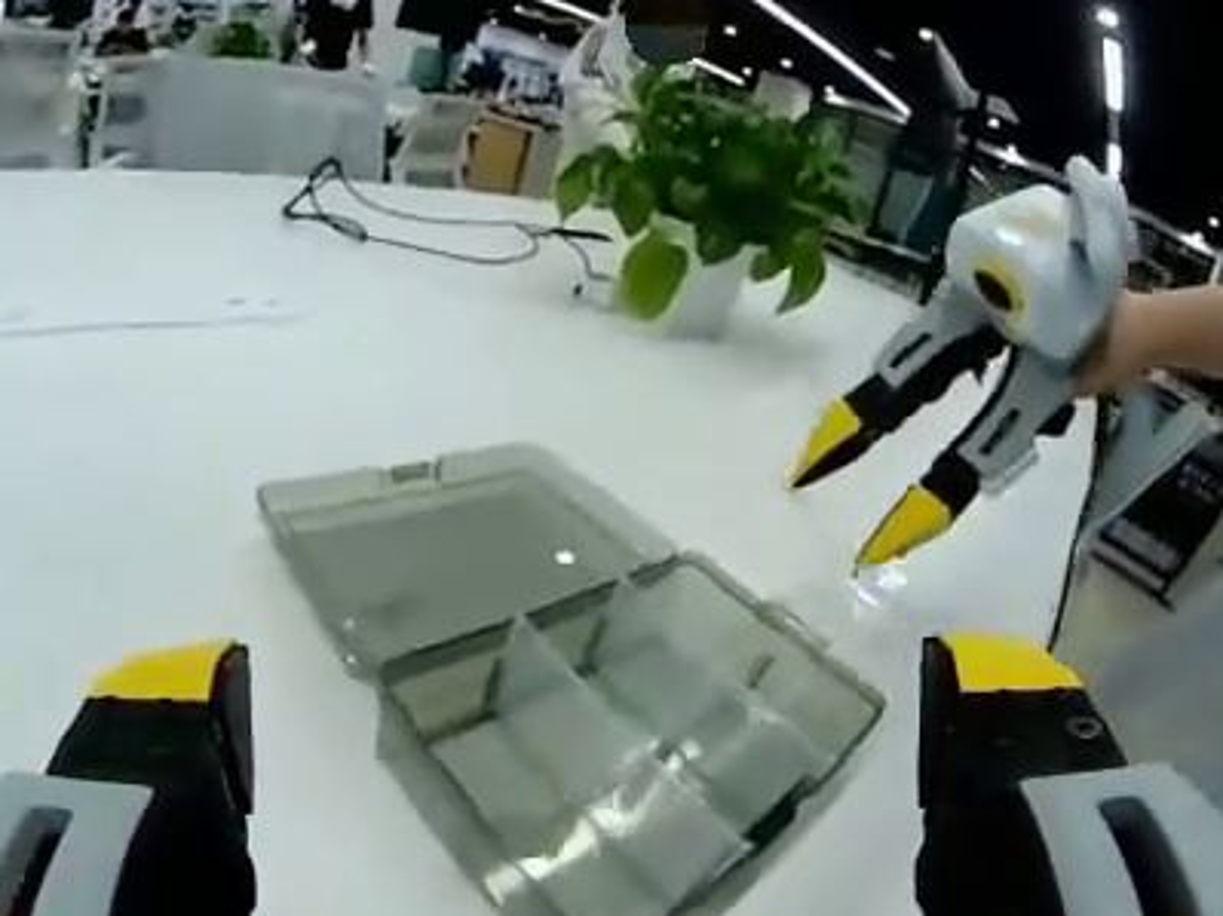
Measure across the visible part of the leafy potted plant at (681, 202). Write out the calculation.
True size ≈ 29.1 cm
Opposite edges: (570, 163), (821, 252)
Size in the image = √((821 − 570)² + (252 − 163)²) = 266 px
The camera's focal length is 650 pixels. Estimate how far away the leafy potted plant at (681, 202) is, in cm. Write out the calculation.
Distance = focal length × true size / size in the image = 650 × 29.1 / 266 = 71.1 cm
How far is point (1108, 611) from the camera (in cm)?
170.9
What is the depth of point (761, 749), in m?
0.233
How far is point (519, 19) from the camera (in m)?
5.123
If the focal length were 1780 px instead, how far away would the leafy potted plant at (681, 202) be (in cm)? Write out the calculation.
Distance = focal length × true size / size in the image = 1780 × 29.1 / 266 = 194.7 cm
